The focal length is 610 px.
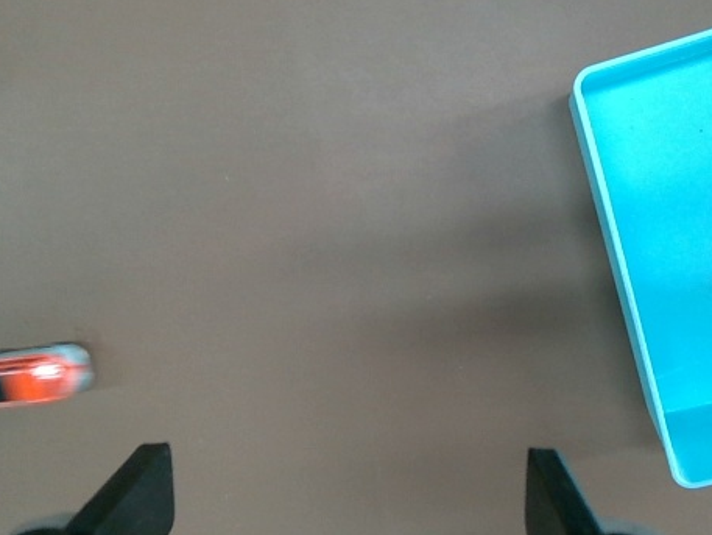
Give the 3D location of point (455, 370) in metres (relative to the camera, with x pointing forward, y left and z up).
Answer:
(0.562, -0.093, -0.096)

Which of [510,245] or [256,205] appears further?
[256,205]

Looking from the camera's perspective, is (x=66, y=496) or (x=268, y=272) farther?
(x=66, y=496)

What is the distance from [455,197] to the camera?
1.744 feet

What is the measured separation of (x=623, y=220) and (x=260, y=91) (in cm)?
34.2

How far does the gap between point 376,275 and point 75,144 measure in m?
0.319

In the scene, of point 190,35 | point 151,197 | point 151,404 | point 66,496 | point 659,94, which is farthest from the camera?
point 66,496

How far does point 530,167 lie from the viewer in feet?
1.684

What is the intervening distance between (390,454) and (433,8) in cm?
41.4

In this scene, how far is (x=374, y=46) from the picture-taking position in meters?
0.521

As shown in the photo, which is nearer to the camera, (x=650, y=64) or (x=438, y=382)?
(x=650, y=64)

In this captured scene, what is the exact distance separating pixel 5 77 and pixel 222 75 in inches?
8.77

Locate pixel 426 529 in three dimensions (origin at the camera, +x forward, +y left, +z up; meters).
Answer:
(0.599, -0.070, -0.258)

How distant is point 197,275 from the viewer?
0.597m

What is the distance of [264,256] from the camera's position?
579 mm

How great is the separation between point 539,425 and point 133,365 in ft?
1.333

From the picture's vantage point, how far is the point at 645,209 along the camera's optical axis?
0.498 meters

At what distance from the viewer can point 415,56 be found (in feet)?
1.690

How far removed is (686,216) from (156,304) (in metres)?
0.499

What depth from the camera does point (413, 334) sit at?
563 mm

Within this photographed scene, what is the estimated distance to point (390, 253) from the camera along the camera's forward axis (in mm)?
553

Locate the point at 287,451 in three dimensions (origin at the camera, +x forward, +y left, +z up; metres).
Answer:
(0.613, 0.067, -0.183)

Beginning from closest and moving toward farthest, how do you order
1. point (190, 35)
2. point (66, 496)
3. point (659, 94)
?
point (659, 94) < point (190, 35) < point (66, 496)
